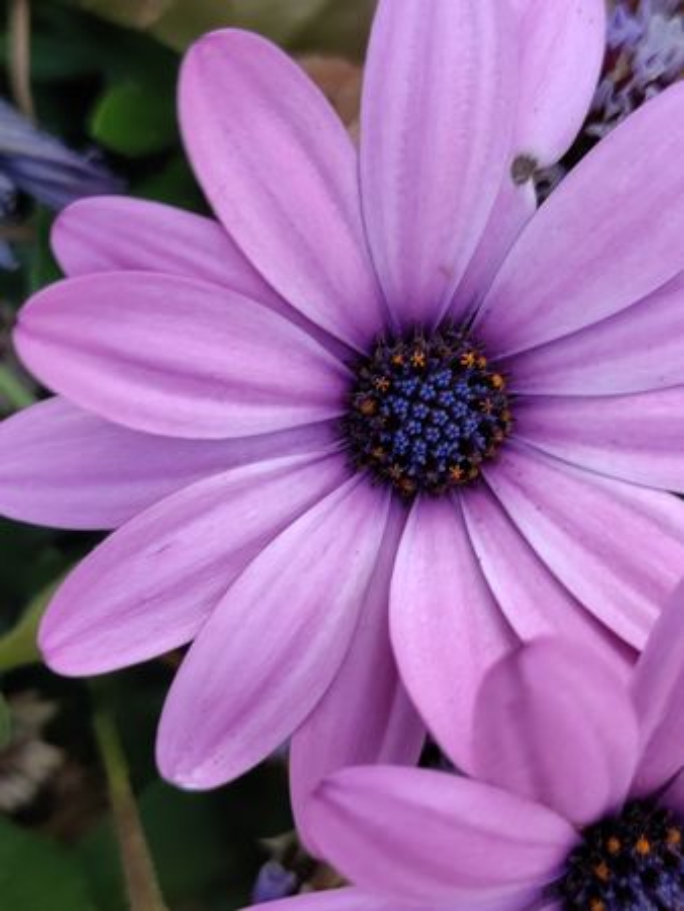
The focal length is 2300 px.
What's the length of the vector from the spot at (454,422) to the flower disc florets at (425,411) (centimeters)?
0.3 centimetres
How far is the pink petal at (359,689) from me, looking through this camera?
Options: 6.4 centimetres | 19.8 centimetres | 13.6 centimetres | 9.3 centimetres
19.8 centimetres
Compute the depth of the flower disc florets at (425,411) in camera coordinates.
Options: 4.5 centimetres | 20.7 centimetres | 44.3 centimetres | 9.6 centimetres
20.7 centimetres
Based on this photo, what's the distance between the spot at (553,600) and the pink petal at (359,689) (centimeters)?
1.9 centimetres
What distance separates the spot at (553,600) from the camera?
Options: 41.3 centimetres | 20.0 centimetres
20.0 centimetres
need distance the spot at (144,223) to the spot at (185,547)
Options: 2.7 centimetres | 1.3 centimetres | 0.3 centimetres | 0.6 centimetres
2.7 centimetres
